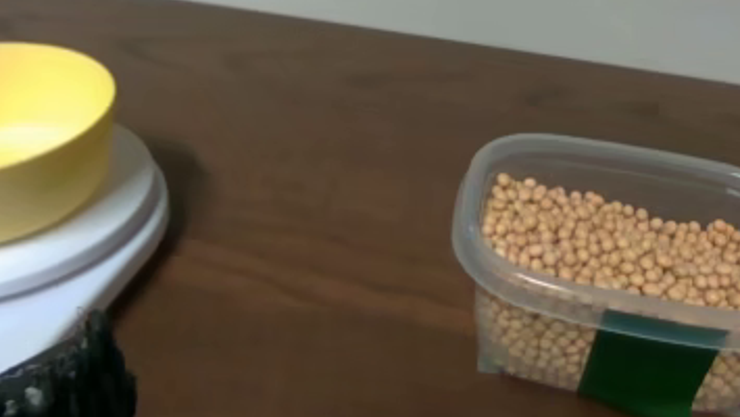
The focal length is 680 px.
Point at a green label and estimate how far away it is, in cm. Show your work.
Position in the image: (647, 374)
Endpoints: (592, 344), (701, 381)
Size in the image = sqrt((701 - 592)^2 + (381 - 344)^2) = 115 px
Physical size ≈ 4.6 cm
Depth = focal length * physical size / size in the image = 680 * 4.6 / 115 = 27.2 cm
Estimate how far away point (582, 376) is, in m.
0.275
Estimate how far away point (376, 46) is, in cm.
58.1
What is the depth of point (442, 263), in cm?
35.6
